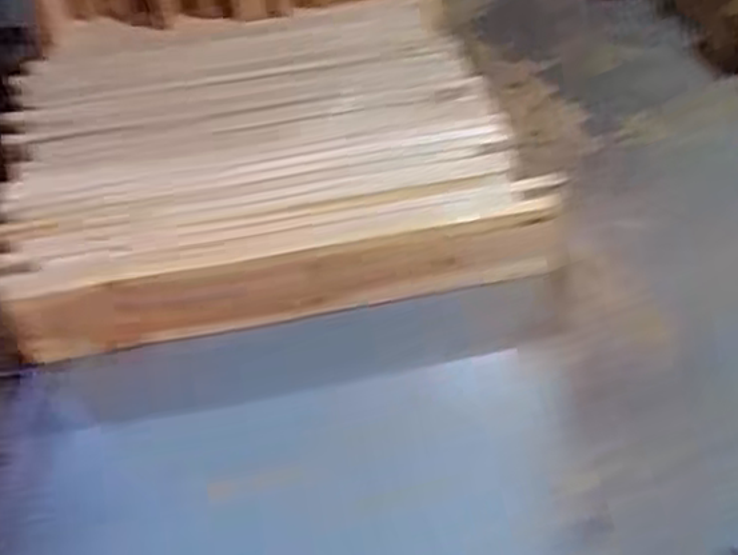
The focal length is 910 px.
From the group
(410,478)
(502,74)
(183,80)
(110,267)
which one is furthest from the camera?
(502,74)

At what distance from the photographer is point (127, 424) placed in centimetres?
74.9

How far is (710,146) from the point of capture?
0.991 metres

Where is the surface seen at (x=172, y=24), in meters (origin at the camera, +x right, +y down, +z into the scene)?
(-0.253, -0.326, 1.175)

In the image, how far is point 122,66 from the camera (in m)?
1.057

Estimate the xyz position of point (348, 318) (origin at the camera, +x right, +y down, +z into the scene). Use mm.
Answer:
(-18, 37, 823)

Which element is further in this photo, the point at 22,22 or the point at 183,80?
the point at 22,22

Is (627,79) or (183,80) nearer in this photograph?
(183,80)

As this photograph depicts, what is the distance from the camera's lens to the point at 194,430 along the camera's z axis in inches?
29.01

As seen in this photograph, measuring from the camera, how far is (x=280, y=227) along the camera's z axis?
2.708ft

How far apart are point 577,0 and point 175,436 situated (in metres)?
0.915

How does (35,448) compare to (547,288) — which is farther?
(547,288)

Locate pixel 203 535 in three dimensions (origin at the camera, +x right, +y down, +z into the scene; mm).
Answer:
(-125, 194, 688)

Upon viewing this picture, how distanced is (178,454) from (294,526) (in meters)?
0.114

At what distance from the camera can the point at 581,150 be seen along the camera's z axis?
3.352ft

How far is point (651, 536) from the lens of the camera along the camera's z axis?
0.649 m

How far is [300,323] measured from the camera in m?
0.826

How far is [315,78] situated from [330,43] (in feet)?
0.304

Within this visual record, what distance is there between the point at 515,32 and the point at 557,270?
59.3cm

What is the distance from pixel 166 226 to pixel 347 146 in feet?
0.664

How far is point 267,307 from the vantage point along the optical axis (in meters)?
0.818

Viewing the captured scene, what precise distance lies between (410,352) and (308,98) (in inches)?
13.48

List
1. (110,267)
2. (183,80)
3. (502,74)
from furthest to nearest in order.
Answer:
1. (502,74)
2. (183,80)
3. (110,267)
